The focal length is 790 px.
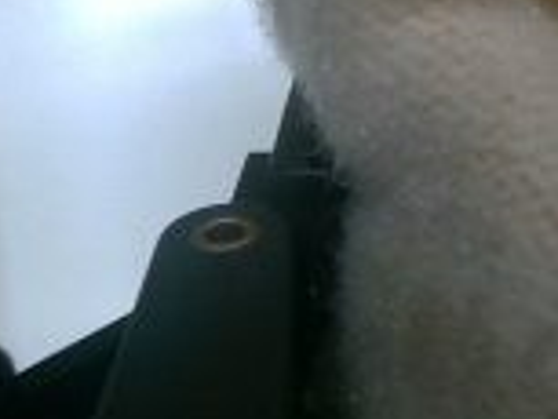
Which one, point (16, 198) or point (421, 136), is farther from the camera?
point (16, 198)

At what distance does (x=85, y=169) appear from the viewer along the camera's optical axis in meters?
0.275

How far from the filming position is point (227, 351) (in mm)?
66

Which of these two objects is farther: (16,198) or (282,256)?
(16,198)

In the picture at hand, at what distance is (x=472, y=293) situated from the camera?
0.063 meters

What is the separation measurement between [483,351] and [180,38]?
0.225m

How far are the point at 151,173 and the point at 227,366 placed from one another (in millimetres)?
213

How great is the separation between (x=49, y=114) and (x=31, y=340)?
0.241ft

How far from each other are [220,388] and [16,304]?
0.229 m

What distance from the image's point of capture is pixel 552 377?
6.1cm

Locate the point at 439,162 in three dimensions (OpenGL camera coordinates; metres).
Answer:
(0.013, 0.004, -0.063)

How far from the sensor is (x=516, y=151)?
0.060 meters

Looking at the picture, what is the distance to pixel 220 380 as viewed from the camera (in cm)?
6.3

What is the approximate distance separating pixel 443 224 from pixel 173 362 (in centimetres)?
2.4

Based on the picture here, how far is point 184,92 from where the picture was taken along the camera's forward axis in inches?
10.69

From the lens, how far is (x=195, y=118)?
0.271m

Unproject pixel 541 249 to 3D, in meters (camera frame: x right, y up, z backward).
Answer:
(0.020, -0.003, -0.060)

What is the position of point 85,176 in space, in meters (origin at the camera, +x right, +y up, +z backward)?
(-0.062, 0.012, -0.275)

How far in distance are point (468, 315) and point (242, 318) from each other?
0.062 ft

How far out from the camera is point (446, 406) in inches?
2.58
